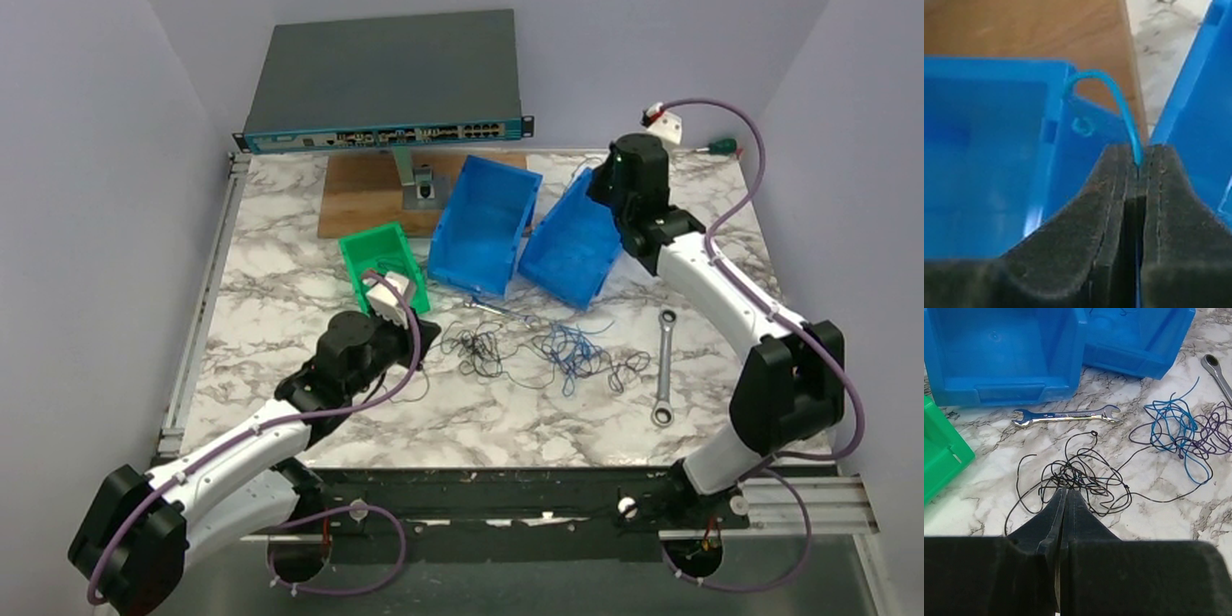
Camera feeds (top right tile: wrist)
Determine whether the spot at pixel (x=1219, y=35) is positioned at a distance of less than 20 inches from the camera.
Yes.

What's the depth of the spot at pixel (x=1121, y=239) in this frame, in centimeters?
About 8.9 centimeters from the camera.

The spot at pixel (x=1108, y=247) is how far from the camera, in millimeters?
Maybe 85 millimeters.

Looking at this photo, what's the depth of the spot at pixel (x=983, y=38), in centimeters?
Depth: 49.2 centimeters.

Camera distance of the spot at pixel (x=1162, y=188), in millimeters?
The depth is 109 millimeters.

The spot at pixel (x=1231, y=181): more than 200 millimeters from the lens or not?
Yes.

